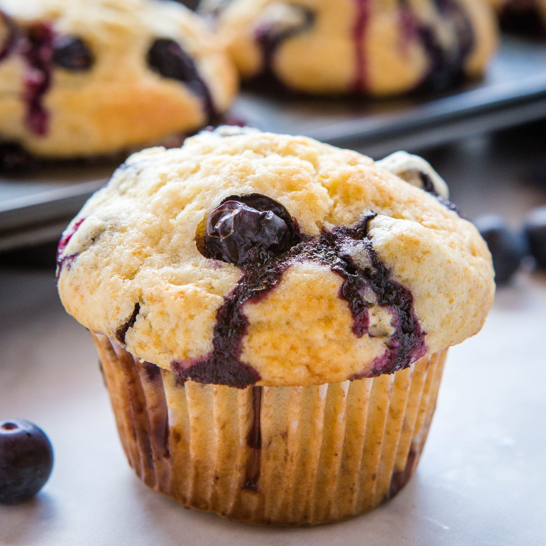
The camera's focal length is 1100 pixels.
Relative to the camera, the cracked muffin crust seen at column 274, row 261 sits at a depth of 19.1 cm.
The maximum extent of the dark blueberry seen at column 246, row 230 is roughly 1.5 cm.
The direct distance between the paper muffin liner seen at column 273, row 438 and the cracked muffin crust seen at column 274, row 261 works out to 3.3 cm.
